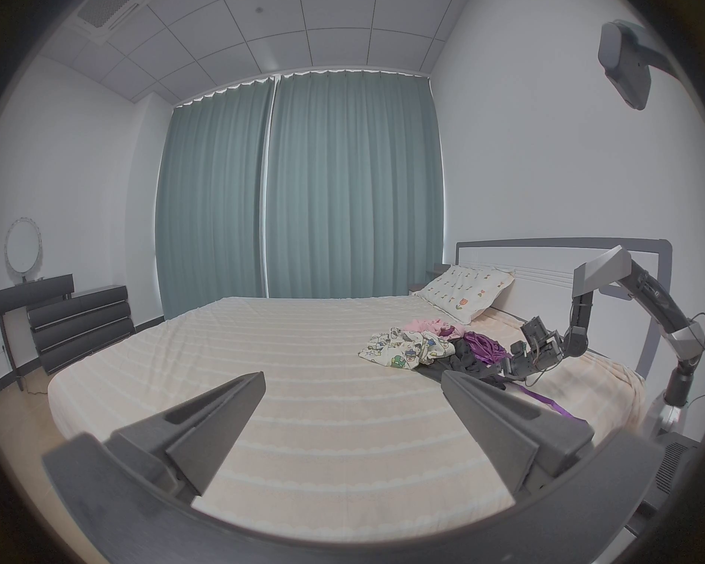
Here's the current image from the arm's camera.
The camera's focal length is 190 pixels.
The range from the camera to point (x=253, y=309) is 118.6 centimetres.
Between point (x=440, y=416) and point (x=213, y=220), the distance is 238.3 centimetres.
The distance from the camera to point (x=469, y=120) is 109.2 centimetres.
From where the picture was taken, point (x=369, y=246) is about 182.1 centimetres away.
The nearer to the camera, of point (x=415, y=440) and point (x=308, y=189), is point (x=415, y=440).
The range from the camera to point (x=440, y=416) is 36.7 centimetres.
